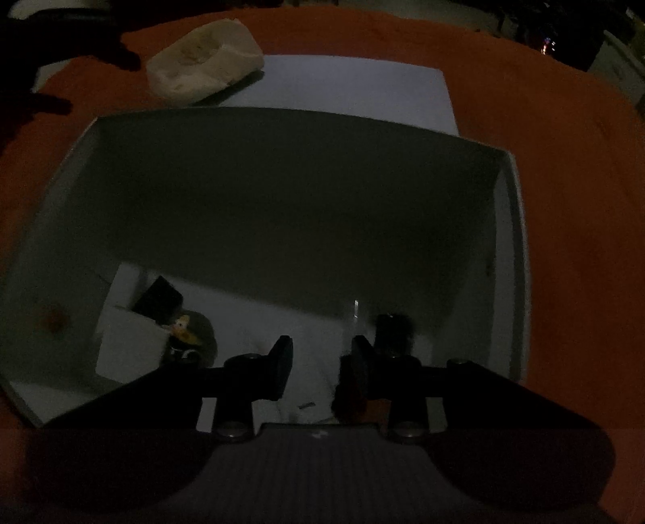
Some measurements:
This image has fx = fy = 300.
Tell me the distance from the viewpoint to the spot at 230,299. 25.3 cm
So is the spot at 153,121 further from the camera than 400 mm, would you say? No
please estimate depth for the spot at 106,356 18.1 cm
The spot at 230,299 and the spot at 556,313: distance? 32.7 cm
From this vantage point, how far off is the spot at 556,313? 24.8 cm
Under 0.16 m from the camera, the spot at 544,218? No
